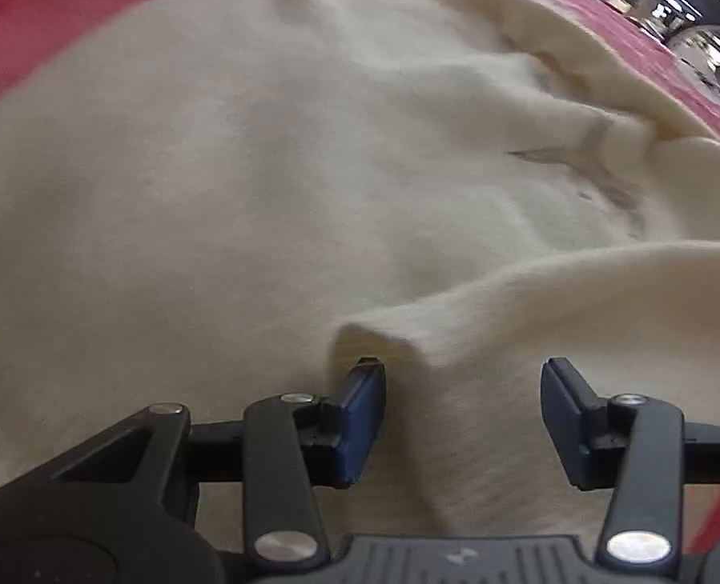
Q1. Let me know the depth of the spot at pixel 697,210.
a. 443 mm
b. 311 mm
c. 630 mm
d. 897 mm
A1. b

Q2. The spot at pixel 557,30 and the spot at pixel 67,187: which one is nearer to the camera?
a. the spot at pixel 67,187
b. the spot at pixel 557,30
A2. a

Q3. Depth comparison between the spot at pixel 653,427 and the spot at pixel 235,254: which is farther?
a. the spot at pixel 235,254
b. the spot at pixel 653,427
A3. a

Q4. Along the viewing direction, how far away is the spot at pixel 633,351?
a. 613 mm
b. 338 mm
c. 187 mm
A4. c

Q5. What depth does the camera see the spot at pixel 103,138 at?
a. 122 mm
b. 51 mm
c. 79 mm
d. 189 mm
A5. d

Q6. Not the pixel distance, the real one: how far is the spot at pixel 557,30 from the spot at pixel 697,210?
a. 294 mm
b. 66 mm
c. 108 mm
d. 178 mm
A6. d

